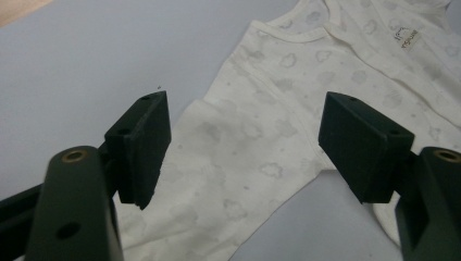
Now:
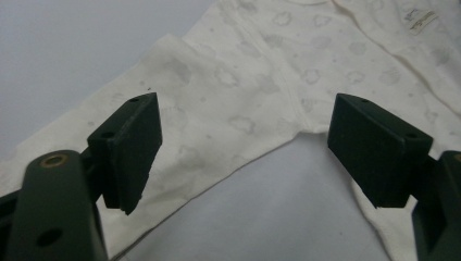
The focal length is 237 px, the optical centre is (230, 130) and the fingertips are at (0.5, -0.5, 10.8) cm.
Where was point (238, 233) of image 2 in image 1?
out of view
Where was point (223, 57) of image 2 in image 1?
[243, 108]
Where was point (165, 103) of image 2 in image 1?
[203, 162]
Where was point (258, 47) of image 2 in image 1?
[272, 93]
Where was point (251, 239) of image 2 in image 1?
out of view
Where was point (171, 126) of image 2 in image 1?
[212, 182]
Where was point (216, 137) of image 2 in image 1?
[252, 187]
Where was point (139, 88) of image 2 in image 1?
[180, 151]
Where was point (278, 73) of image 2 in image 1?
[294, 115]
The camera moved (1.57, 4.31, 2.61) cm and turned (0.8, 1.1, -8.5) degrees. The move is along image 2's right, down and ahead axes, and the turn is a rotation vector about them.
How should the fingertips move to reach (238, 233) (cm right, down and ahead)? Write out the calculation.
Same point in image 1: out of view, so can't triangulate
Depth by eye ~ 13.5 cm
Right of the camera = (x - centre x) * depth / focal length = (238 - 230) * 13.5 / 237 = 0.5 cm
Down from the camera = (y - centre y) * depth / focal length = (233 - 130) * 13.5 / 237 = 5.9 cm
From the fingertips = (right, down, depth) - fingertips = (0.5, 5.9, 13.5) - (0.5, -0.5, 10.8) = (0.0, 6.4, 2.7) cm
Would closing now pinch that exact spot? no
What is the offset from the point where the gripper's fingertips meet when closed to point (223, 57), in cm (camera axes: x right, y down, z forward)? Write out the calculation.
Same point in image 1: (243, 108)
Lens distortion: small
With the camera's turn undone = (243, 108) rotated by (-0.8, -1.1, 8.5) degrees = (241, 113)
Disparity in y = 113 - 57 = 56 px
Pixels from centre = 113 - 130 = -17 px
Depth = (focal length * move down - pixels from centre * move ahead) / disparity = (237 * 4.31 - (-17) * 2.61) / 56 = (1021.47 - (-44.37)) / 56 = 1065.84 / 56 = 19.0 cm
Right of the camera = (x - centre x) * depth / focal length = (223 - 230) * 19.0 / 237 = -0.6 cm
Down from the camera = (y - centre y) * depth / focal length = (57 - 130) * 19.0 / 237 = -5.9 cm
From the fingertips = (right, down, depth) - fingertips = (-0.6, -5.9, 19.0) - (0.5, -0.5, 10.8) = (-1.1, -5.4, 8.2) cm
Would closing now pinch that exact spot? no
